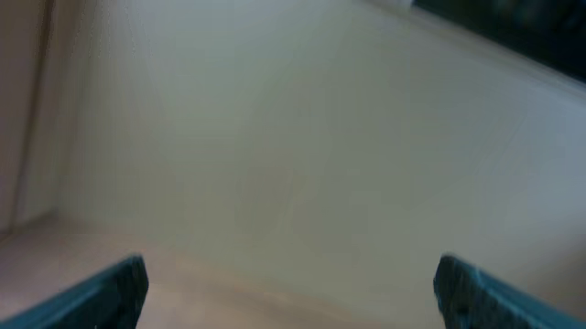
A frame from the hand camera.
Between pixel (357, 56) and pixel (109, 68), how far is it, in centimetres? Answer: Somewhere around 58.4 centimetres.
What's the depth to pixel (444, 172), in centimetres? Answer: Around 73.5 centimetres.
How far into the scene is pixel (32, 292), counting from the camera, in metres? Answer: 0.550 metres, roughly.
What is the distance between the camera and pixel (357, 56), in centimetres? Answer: Maybe 67.6 centimetres.
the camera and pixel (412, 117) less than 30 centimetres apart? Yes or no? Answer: No
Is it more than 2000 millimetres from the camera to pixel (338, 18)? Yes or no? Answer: No
